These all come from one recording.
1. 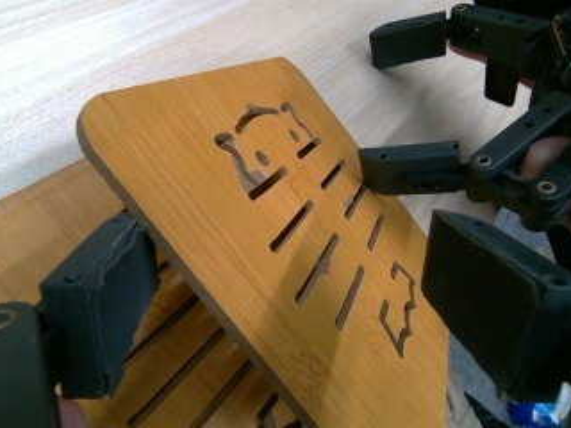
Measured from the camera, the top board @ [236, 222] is 3.8 in away.
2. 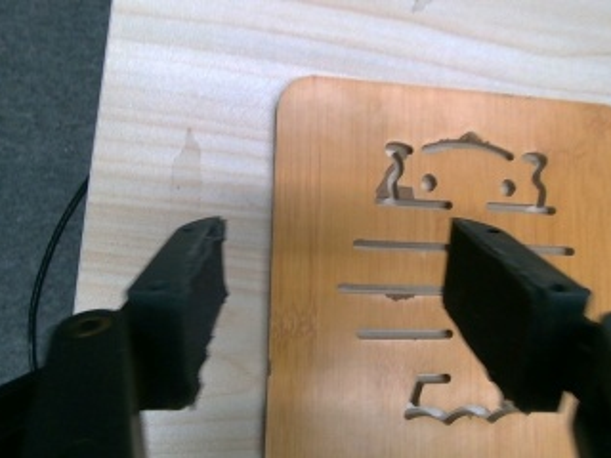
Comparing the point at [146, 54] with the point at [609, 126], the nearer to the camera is the point at [146, 54].
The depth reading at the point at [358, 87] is 5.9 in.
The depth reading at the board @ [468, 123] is 6.2 in.
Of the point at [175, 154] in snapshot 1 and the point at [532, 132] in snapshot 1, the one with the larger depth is the point at [532, 132] in snapshot 1.
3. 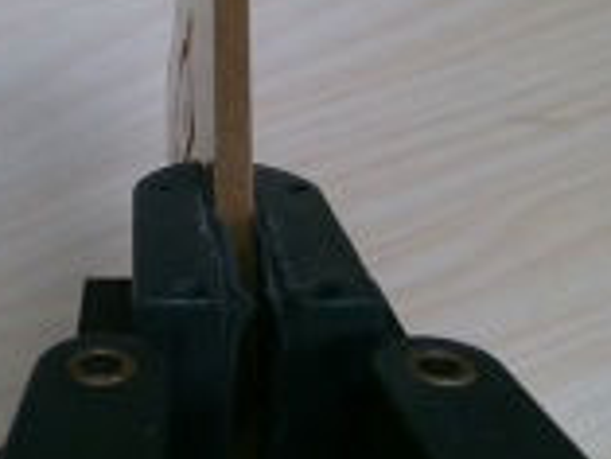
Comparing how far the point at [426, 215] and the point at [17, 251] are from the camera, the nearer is the point at [17, 251].
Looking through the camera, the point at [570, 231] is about 12.3 in away.
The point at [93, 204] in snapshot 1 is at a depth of 4.9 in.
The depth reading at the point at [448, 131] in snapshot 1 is 10.3 in.
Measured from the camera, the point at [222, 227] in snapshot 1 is 3.6 in away.
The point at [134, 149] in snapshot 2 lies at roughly 5.4 in from the camera.
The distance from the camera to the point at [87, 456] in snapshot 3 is 2.5 in.
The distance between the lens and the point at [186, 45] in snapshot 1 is 6.8 in.
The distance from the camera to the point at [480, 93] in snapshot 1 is 11.7 in.
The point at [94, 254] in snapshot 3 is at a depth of 9.9 in.
